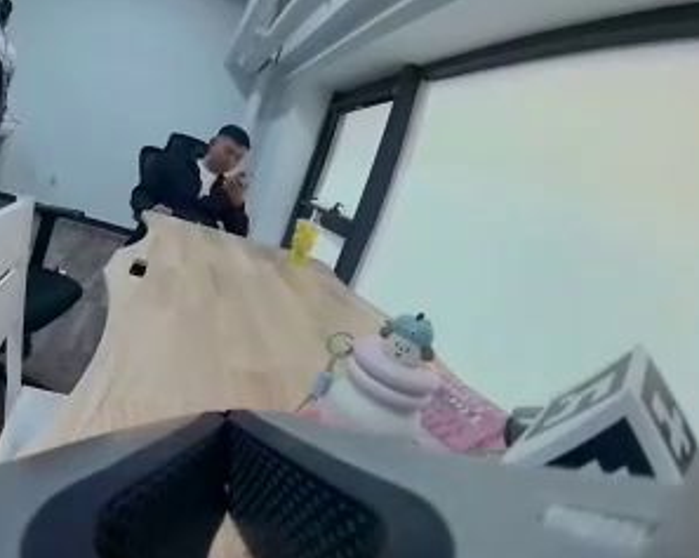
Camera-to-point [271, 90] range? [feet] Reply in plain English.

Point [271, 90] is at a depth of 9 ft.

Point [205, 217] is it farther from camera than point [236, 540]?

yes

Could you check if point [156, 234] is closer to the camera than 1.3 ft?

no

